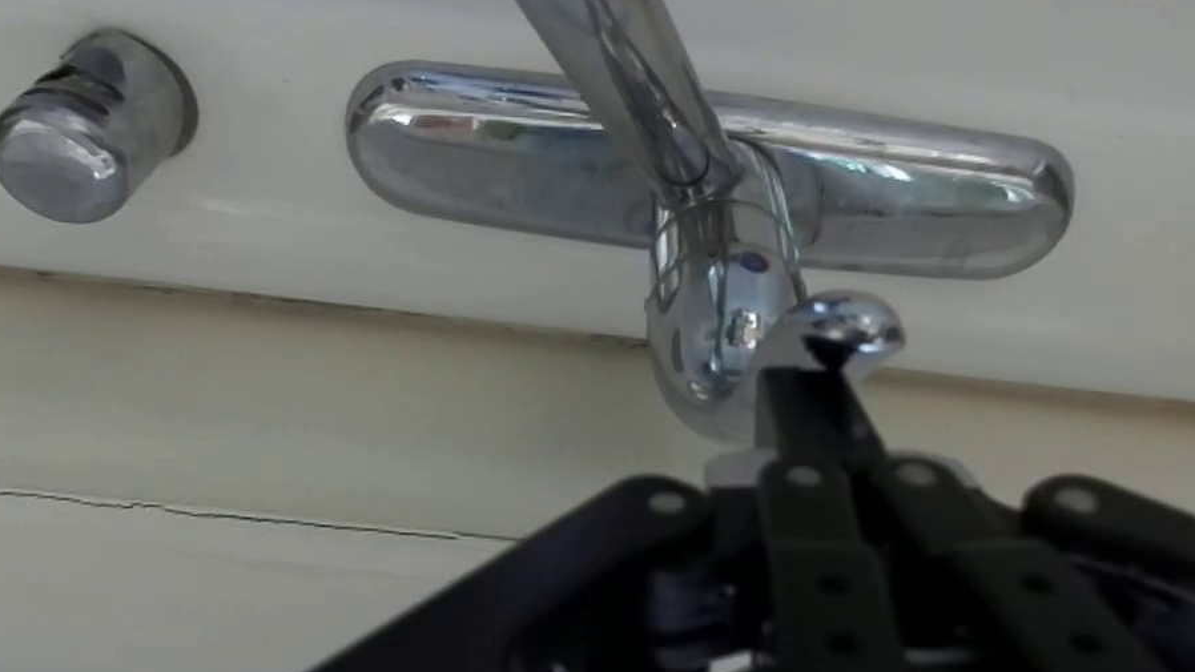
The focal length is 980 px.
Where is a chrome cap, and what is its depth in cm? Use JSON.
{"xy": [85, 129], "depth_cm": 29.5}
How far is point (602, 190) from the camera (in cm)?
35.0
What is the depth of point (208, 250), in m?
0.378
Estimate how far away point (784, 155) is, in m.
0.339
